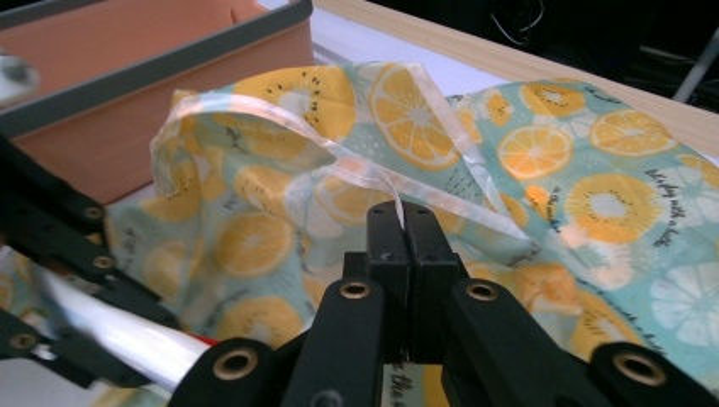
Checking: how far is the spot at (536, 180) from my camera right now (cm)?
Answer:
24.7 centimetres
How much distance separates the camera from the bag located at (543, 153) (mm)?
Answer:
259 millimetres
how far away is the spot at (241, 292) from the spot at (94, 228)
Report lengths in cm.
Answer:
8.0 centimetres
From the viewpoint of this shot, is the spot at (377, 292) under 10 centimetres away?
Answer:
yes
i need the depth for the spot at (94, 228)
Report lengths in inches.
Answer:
6.5 inches
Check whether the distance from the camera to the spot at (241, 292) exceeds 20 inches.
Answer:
no
